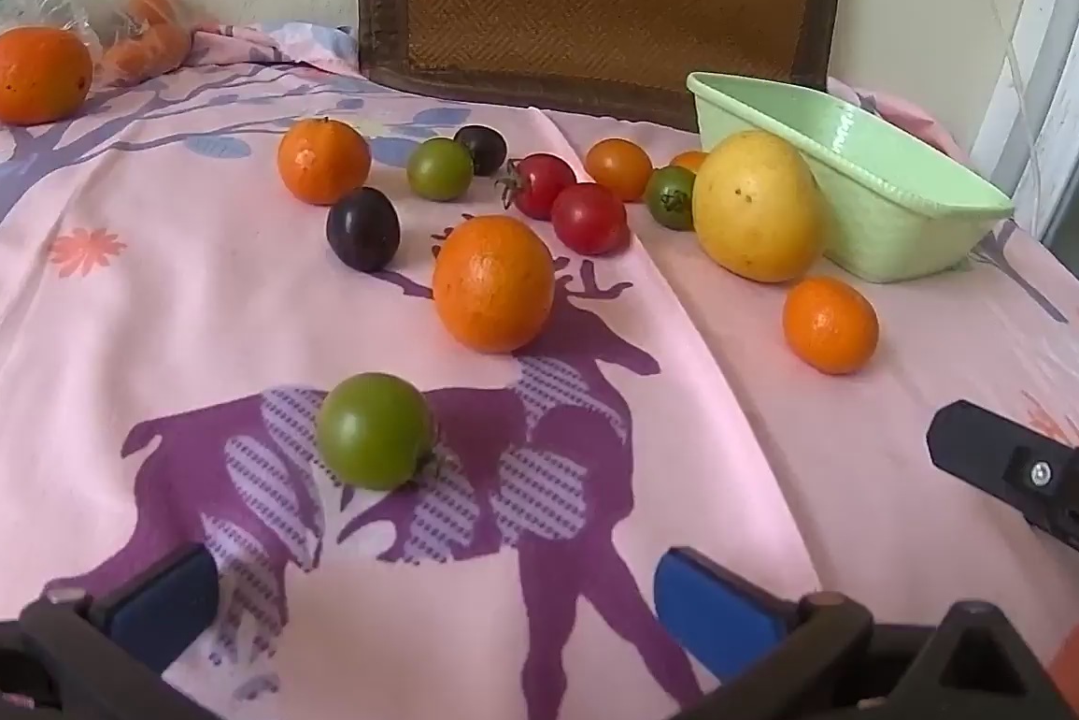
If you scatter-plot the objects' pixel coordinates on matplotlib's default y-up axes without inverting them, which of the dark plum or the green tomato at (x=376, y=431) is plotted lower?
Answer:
the dark plum
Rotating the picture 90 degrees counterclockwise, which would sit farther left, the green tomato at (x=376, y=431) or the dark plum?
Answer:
the dark plum
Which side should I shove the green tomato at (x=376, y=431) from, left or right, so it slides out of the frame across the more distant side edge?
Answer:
left
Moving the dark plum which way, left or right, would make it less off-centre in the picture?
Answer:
right
